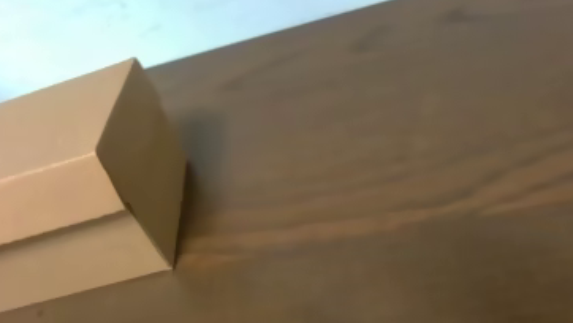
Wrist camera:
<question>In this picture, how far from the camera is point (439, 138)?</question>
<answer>37.6 centimeters</answer>
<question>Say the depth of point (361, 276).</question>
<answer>29.7 centimeters</answer>
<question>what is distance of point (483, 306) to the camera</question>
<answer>25.9 centimeters</answer>
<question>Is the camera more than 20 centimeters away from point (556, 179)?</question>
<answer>yes</answer>
